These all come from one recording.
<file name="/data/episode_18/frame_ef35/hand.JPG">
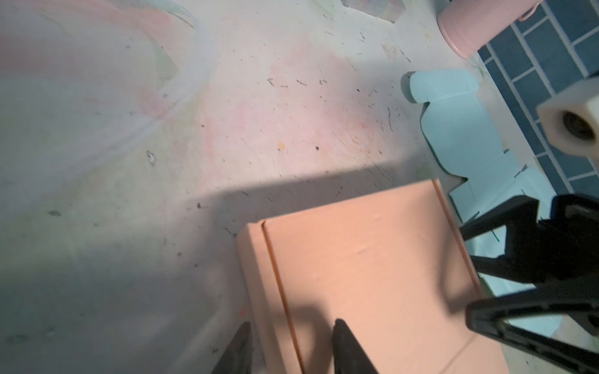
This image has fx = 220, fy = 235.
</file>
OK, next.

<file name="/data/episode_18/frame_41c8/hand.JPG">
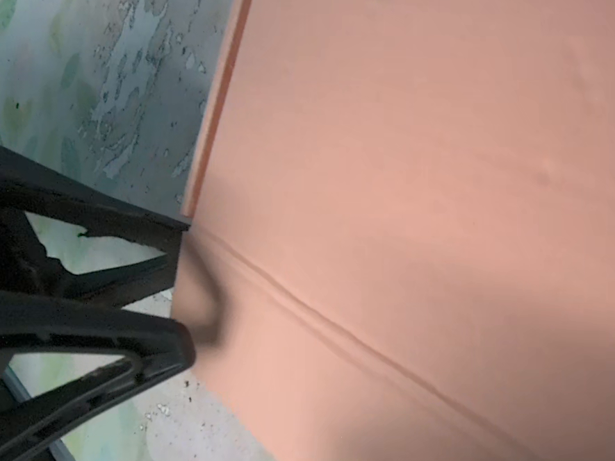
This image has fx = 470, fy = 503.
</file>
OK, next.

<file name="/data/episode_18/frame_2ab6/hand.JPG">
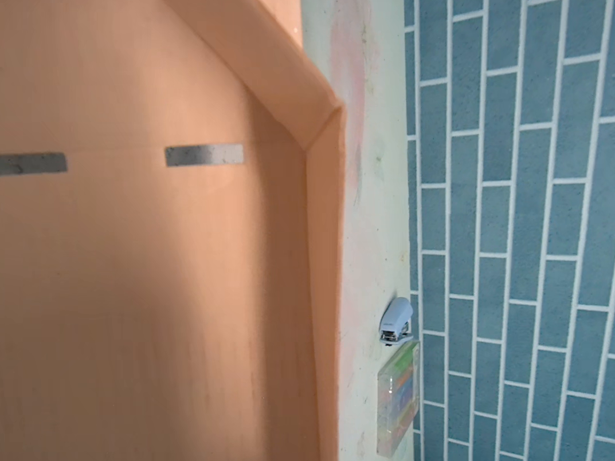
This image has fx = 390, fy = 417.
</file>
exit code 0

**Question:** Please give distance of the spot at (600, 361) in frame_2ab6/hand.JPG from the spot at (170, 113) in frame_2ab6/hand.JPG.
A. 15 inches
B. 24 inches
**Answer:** B

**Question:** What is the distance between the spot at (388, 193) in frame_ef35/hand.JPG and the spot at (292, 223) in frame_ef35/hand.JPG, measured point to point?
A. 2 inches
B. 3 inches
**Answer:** B

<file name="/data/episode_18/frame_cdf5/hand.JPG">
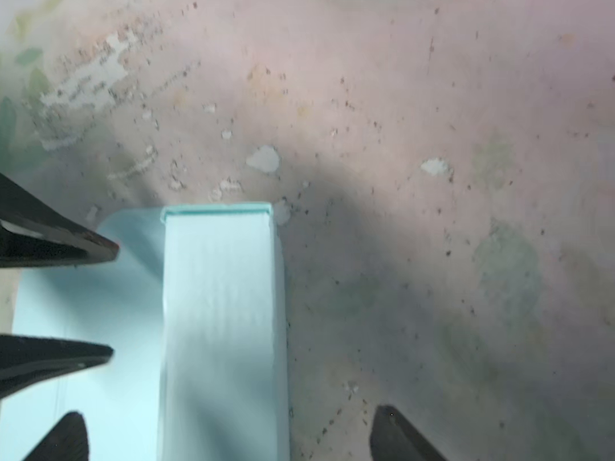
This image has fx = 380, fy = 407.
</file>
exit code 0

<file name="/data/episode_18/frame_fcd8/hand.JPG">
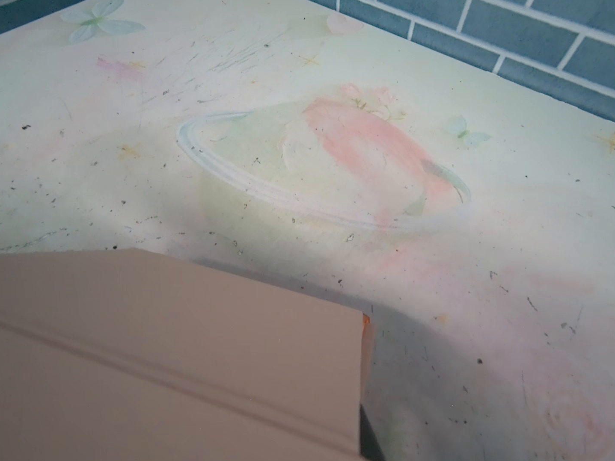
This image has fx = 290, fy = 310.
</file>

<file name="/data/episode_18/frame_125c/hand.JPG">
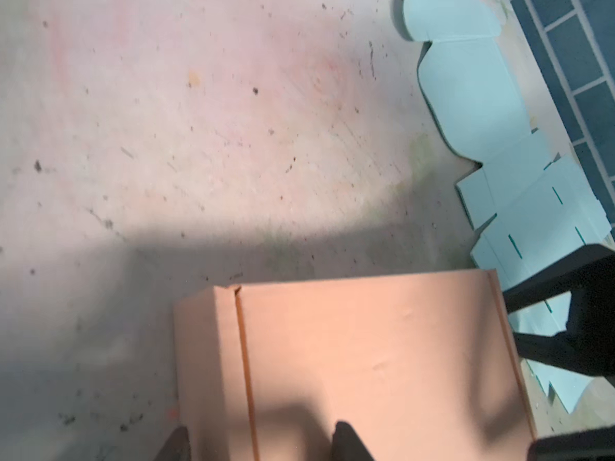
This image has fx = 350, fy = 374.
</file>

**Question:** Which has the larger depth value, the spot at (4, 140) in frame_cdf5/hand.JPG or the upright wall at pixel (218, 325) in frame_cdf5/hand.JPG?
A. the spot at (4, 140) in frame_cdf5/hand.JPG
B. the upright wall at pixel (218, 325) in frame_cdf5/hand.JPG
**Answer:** A

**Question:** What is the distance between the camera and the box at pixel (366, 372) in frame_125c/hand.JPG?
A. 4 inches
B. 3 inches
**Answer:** A

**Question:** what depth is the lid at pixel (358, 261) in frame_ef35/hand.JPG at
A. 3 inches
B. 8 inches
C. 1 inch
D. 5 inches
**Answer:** D

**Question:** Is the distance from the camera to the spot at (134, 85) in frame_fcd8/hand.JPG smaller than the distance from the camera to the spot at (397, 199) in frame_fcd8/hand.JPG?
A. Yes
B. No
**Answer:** B

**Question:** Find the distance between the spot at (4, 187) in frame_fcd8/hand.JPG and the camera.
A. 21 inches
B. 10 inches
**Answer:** B

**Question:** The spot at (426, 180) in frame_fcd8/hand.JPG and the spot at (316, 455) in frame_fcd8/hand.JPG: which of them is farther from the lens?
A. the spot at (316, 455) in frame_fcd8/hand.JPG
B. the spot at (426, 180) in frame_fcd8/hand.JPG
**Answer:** B

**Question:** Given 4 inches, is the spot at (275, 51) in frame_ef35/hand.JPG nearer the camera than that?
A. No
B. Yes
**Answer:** A

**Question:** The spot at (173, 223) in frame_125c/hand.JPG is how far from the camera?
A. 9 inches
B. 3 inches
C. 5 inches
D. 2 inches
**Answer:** C

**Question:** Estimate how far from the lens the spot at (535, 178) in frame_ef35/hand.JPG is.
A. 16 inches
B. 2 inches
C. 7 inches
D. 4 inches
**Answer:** A

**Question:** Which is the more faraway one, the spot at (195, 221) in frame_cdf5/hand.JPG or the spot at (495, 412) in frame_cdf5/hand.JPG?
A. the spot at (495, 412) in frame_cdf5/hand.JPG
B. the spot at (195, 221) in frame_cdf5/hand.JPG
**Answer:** A

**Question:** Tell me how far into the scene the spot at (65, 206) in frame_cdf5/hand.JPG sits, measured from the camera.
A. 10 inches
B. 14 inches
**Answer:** A

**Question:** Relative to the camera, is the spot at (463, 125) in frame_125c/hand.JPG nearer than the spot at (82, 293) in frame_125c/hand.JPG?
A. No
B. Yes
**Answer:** A

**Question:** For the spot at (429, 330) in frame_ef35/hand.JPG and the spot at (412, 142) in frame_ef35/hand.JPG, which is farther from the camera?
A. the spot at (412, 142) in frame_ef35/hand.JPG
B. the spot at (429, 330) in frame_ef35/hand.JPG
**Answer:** A

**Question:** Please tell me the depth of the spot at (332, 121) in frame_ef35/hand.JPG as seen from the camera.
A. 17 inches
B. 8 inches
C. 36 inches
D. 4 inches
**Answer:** B

